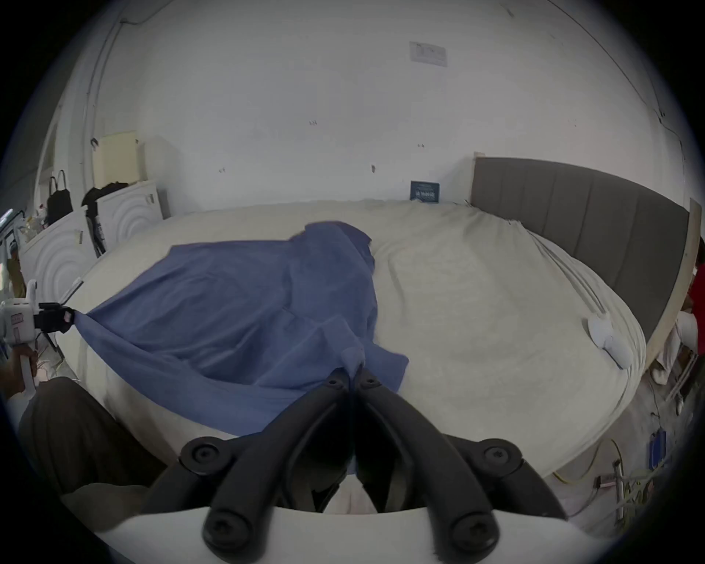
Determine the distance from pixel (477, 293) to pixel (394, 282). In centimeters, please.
Best guess: 15.0 centimeters.
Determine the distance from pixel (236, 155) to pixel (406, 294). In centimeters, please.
Best guess: 137.1 centimeters.
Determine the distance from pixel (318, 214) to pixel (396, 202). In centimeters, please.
Best guess: 45.4 centimeters.
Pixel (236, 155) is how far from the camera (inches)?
Depth: 40.8 inches.
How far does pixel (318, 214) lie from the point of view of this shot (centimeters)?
It's 74.7 centimeters away.
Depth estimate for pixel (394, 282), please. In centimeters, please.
I'd say 36.2 centimeters.
